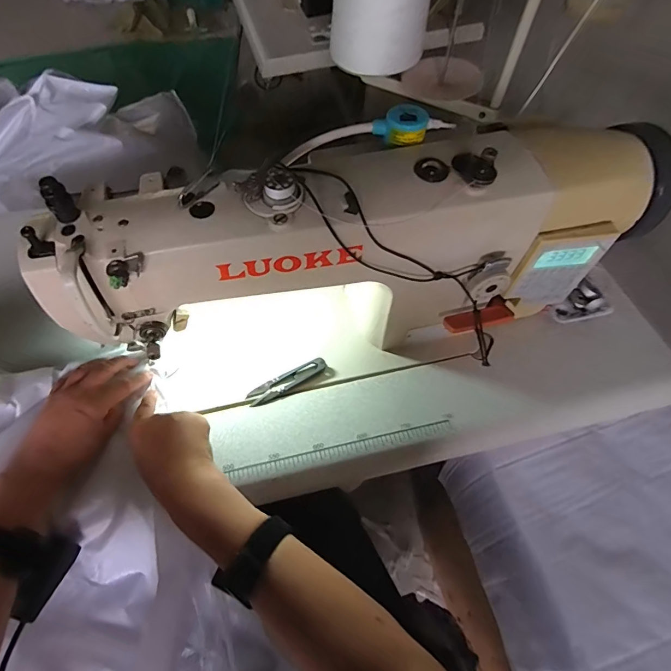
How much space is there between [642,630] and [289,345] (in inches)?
23.21

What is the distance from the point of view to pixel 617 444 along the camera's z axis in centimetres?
68.7

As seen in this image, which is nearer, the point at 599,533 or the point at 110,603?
the point at 110,603

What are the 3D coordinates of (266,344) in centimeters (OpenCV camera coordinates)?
(-9.2, 1.2, 53.3)

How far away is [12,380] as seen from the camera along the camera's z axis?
1.379ft

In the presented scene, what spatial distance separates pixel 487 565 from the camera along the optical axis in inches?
27.94

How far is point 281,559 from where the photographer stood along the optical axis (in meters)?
0.327

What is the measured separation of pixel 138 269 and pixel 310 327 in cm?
25.3

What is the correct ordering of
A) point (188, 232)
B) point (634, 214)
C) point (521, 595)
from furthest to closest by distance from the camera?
1. point (521, 595)
2. point (634, 214)
3. point (188, 232)

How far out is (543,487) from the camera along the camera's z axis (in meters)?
0.653

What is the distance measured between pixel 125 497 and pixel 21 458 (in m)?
0.106

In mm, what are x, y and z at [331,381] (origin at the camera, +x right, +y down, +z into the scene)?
(-8, 57, 505)

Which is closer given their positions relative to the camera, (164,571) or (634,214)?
(164,571)

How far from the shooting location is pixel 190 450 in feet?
1.245

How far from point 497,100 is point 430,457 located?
0.556 m

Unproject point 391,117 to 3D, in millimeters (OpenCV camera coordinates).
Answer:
(51, -210, 406)

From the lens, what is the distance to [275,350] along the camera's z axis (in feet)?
1.738

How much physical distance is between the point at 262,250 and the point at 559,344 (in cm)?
42.6

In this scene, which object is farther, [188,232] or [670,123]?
[670,123]

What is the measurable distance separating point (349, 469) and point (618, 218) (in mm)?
375

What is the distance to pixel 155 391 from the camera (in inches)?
18.80

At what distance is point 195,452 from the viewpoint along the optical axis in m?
0.379

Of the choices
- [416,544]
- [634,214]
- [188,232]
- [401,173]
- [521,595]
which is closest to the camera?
[188,232]
